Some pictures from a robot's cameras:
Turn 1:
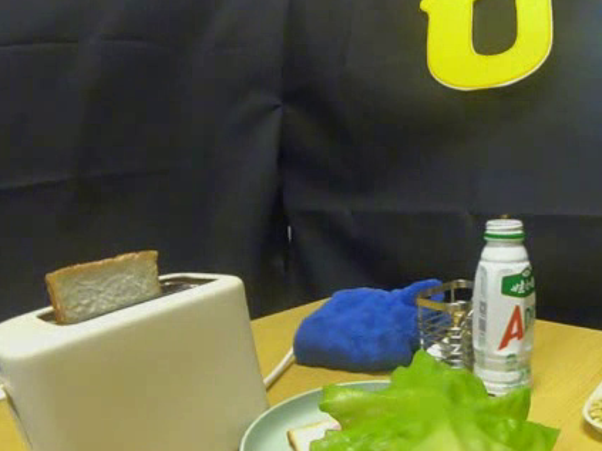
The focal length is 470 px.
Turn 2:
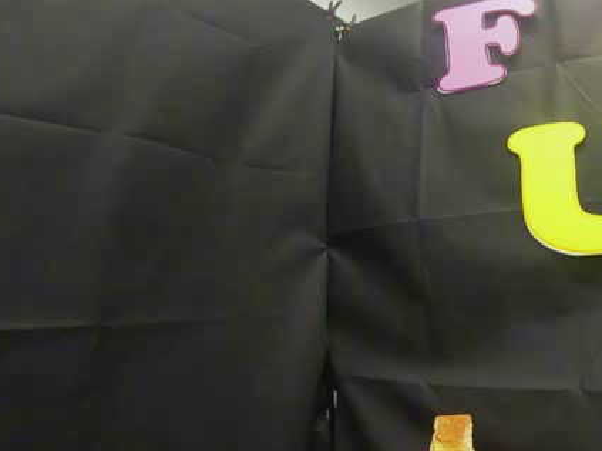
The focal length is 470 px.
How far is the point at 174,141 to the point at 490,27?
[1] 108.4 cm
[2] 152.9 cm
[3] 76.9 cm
[3] 76.9 cm

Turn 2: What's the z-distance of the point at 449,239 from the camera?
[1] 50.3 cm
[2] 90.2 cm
[2] 90.2 cm

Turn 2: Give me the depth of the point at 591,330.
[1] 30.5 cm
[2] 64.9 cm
[2] 64.9 cm

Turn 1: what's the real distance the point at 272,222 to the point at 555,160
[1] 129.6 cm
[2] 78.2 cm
[2] 78.2 cm

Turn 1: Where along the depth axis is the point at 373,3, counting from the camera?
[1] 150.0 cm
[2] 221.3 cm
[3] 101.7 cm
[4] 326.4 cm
[3] 101.7 cm

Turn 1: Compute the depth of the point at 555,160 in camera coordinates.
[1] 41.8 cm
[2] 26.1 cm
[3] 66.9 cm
[3] 66.9 cm

